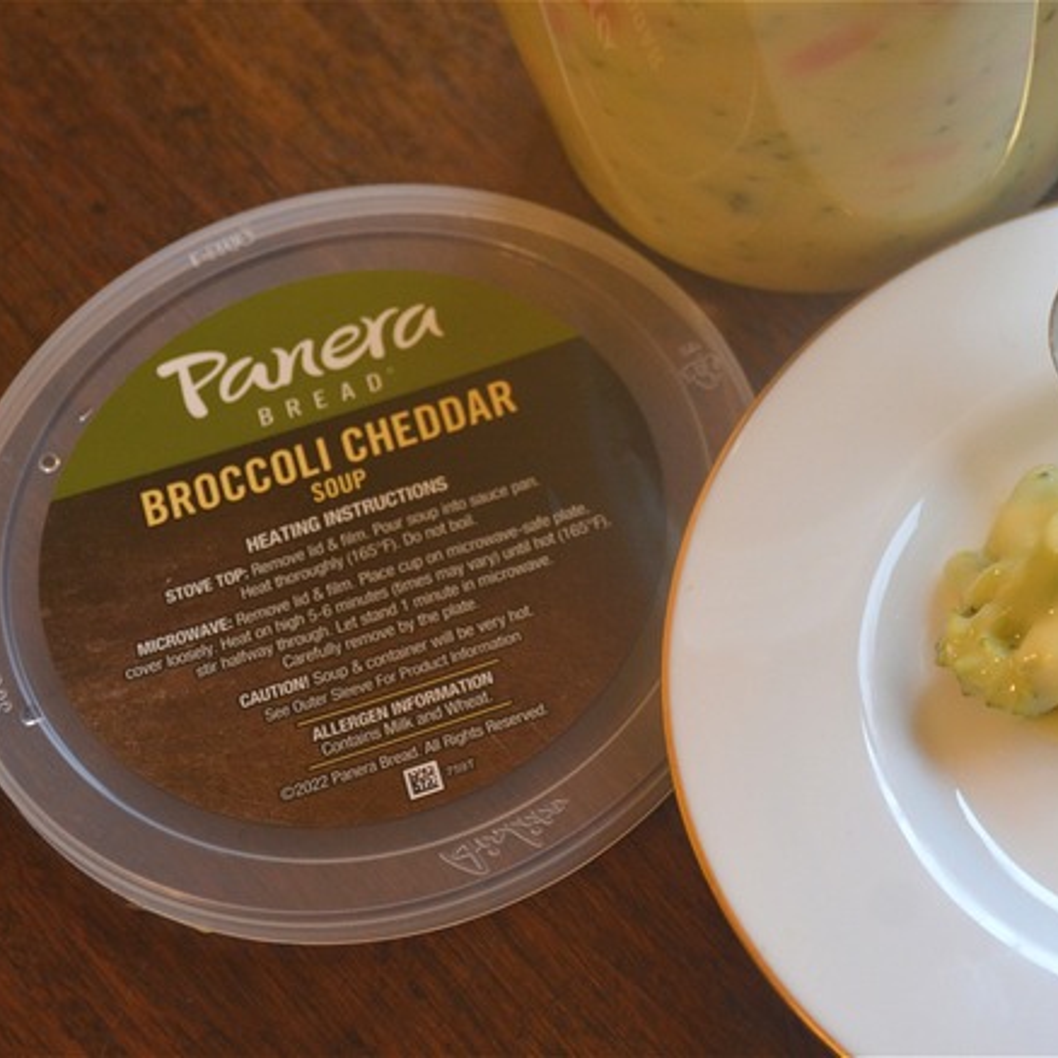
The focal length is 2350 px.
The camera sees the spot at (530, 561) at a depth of 32.7 cm.
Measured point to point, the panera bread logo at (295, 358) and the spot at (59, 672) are 5.7 cm apart.
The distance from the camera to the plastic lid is 32.9 cm.
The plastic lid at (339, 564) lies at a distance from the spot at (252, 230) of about 5.9 cm.
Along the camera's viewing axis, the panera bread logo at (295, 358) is 34.4 cm out.
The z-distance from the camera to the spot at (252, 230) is 35.4 cm.
